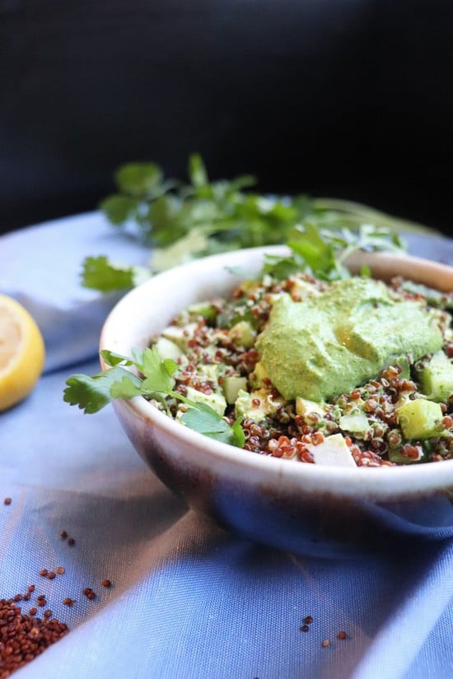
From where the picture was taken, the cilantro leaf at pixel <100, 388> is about 377 mm away.
